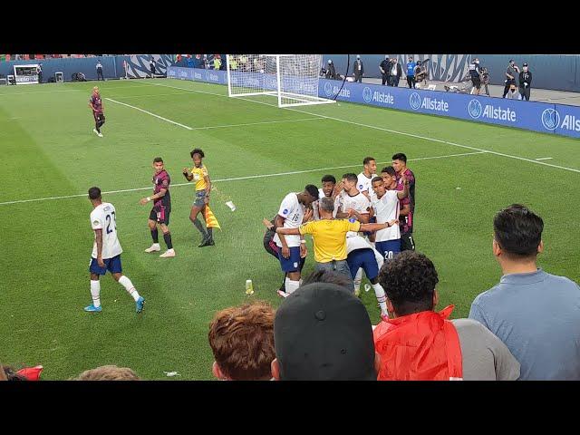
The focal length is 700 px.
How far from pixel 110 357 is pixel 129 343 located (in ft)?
1.41

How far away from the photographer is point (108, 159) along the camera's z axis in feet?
75.2

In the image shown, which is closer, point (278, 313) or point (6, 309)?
point (278, 313)

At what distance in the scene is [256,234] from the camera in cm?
1402

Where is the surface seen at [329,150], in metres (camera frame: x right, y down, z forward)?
(1.29, -2.18, 22.84)

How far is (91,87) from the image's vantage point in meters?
53.7

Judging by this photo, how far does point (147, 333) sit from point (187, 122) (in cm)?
2280

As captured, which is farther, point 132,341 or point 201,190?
point 201,190

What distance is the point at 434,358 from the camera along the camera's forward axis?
310cm

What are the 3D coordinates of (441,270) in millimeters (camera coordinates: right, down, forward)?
(2480, 866, 11398)

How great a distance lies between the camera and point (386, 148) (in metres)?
23.0

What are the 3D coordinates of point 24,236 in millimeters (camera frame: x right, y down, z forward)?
(-5433, 398, 14250)

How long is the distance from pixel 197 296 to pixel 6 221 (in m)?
7.00

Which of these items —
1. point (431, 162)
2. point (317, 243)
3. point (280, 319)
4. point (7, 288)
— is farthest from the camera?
point (431, 162)

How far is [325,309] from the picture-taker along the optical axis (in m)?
2.12

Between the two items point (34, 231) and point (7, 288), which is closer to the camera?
point (7, 288)

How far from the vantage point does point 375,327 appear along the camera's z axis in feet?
12.0

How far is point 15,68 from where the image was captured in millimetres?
59500

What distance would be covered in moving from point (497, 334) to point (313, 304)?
6.38 ft

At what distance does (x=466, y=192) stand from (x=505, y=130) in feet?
31.1

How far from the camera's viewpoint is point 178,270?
11992 millimetres

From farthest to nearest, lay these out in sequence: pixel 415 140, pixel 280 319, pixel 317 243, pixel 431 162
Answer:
pixel 415 140
pixel 431 162
pixel 317 243
pixel 280 319

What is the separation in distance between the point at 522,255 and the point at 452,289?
6635 mm
